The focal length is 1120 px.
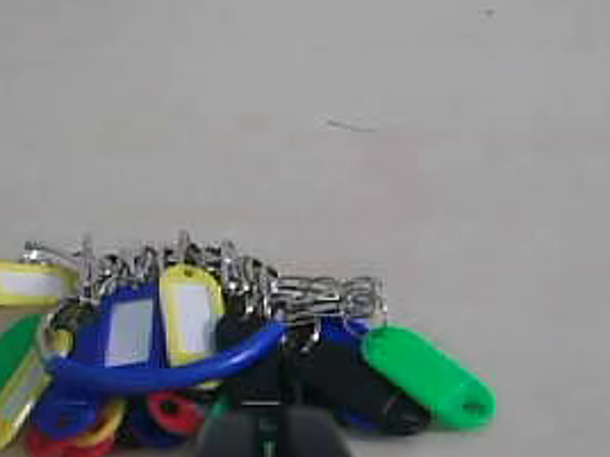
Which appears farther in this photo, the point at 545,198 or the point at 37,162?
the point at 37,162

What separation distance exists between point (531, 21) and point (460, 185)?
0.137 metres

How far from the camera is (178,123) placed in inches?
19.67

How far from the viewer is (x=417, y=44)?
1.750ft

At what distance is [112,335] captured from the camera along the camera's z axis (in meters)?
0.366

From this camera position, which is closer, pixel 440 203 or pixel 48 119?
pixel 440 203

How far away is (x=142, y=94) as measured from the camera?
20.65 inches

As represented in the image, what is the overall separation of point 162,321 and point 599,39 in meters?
0.266

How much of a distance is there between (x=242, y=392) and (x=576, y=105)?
0.213m

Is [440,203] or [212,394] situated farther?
[440,203]

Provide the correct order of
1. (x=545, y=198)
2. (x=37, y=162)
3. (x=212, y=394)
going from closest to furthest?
(x=212, y=394) → (x=545, y=198) → (x=37, y=162)

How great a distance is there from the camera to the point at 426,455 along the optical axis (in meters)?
0.339

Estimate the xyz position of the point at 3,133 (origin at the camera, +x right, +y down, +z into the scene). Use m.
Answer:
(-0.138, -0.044, 0.510)

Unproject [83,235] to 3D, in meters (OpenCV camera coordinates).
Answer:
(-0.088, 0.003, 0.442)

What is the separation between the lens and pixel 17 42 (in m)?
0.581

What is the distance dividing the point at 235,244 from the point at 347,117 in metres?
0.095

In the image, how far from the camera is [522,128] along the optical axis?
46.8cm

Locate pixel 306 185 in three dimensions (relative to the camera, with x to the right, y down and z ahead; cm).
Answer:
(0.0, -1.8, 45.2)

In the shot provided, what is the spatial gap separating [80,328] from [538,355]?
0.496 feet

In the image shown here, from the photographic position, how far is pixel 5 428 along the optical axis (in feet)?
1.155

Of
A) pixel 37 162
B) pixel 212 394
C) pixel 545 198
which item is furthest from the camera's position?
pixel 37 162

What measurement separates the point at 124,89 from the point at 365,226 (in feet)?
0.533

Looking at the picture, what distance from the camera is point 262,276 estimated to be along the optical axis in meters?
0.400
